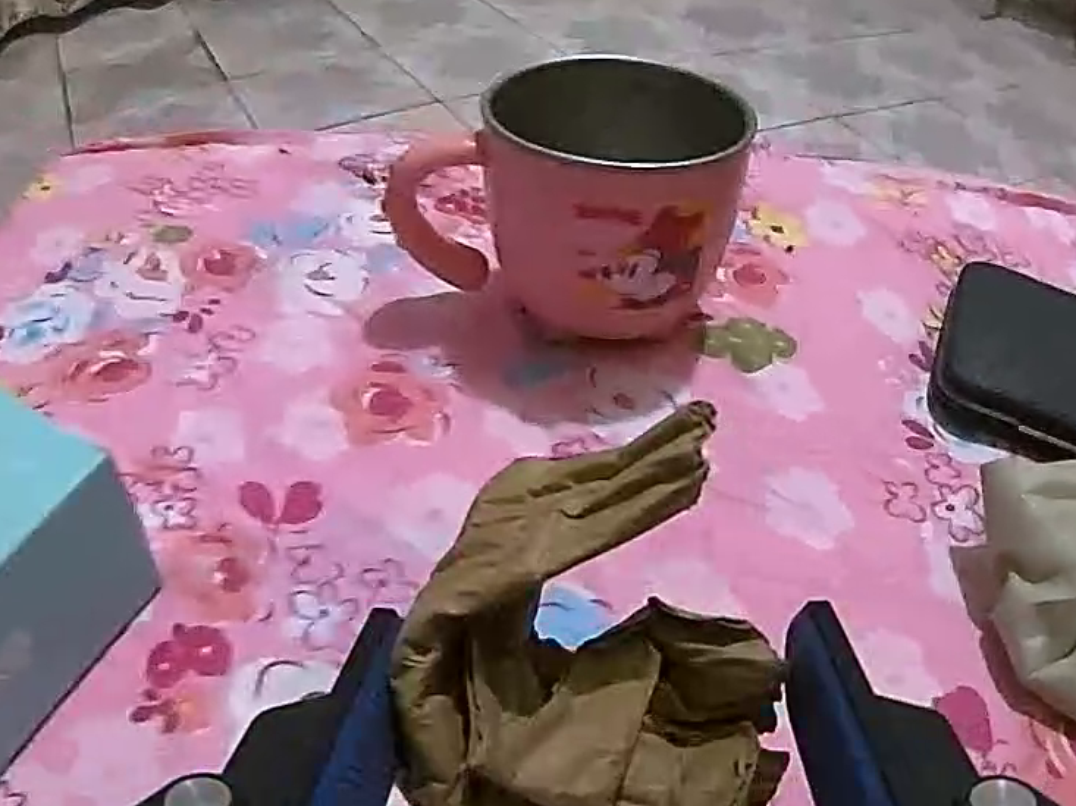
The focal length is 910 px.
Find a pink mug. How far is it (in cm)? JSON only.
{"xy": [599, 171], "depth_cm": 22.7}
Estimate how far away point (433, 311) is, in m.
0.288
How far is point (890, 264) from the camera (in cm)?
32.4
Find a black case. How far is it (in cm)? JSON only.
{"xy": [1040, 369], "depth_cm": 26.8}
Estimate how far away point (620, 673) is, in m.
0.111
